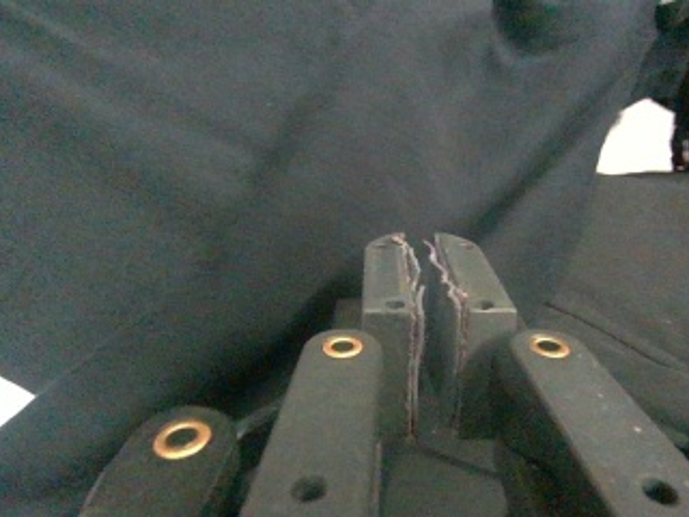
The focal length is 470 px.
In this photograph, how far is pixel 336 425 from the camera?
5.7 centimetres

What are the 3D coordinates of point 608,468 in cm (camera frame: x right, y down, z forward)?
(2.8, 2.3, 4.8)

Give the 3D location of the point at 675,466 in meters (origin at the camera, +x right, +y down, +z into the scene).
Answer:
(0.035, 0.022, 0.047)

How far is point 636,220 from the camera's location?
0.217 metres

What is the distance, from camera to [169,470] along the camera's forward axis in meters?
0.054

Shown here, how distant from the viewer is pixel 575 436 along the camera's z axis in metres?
0.053

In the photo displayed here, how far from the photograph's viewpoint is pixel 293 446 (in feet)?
0.176

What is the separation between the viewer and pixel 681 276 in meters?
0.201

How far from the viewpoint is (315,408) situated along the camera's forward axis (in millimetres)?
60

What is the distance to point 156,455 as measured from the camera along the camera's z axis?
0.056 meters

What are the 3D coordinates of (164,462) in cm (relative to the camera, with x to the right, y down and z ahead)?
(-2.1, 2.4, 5.5)

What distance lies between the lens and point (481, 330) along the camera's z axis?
77 mm
